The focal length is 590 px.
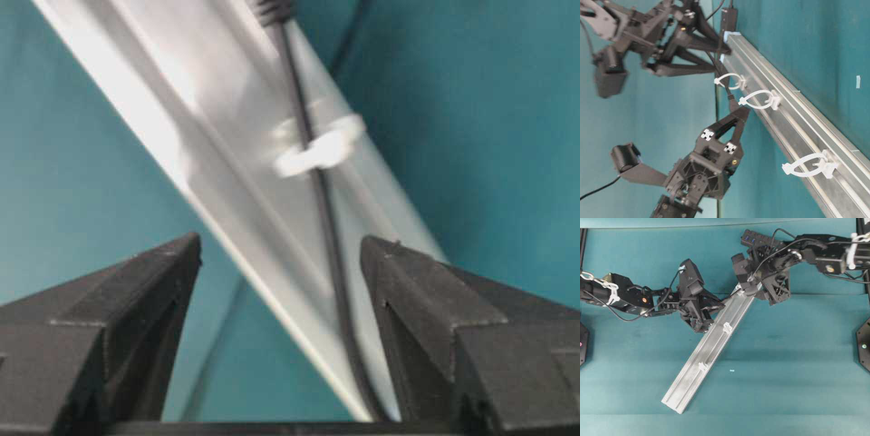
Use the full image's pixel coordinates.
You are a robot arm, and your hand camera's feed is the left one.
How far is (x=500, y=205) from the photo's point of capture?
0.834 feet

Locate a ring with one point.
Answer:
(318, 150)

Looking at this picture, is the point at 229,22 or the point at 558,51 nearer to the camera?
the point at 229,22

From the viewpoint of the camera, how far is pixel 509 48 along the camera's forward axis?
237mm

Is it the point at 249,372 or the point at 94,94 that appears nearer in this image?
the point at 94,94

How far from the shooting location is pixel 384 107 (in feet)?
0.769

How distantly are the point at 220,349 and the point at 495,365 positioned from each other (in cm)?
18.2

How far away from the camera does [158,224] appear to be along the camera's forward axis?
229 millimetres

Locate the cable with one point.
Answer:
(325, 228)

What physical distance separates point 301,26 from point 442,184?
8.6cm

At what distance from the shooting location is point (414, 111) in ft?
0.777

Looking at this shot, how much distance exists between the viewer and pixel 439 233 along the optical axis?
251 millimetres

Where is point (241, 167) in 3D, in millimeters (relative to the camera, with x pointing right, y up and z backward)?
(-16, 21, -207)

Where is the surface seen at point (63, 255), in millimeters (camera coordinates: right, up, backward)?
(-85, -11, -225)

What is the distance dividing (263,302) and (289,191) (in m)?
0.057

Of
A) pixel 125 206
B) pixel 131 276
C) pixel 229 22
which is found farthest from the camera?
pixel 125 206

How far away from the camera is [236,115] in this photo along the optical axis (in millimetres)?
200

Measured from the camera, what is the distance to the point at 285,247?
0.215m

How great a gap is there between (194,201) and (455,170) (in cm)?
11.2
